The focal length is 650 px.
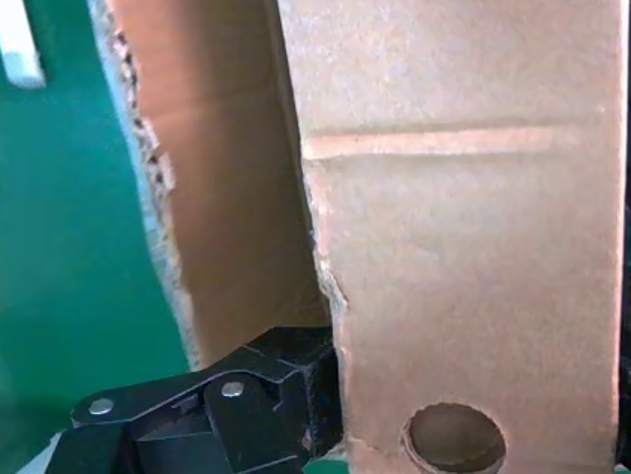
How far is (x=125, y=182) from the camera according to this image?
1.277m

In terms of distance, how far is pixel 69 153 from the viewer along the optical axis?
1301 mm

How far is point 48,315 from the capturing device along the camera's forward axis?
4.851 ft

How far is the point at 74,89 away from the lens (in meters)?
1.240

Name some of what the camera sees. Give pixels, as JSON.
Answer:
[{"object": "small box", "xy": [465, 213]}]

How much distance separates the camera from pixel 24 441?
1.675 m

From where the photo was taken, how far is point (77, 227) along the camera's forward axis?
1.359 metres

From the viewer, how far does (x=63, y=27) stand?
3.971 feet

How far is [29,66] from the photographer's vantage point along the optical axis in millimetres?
1250
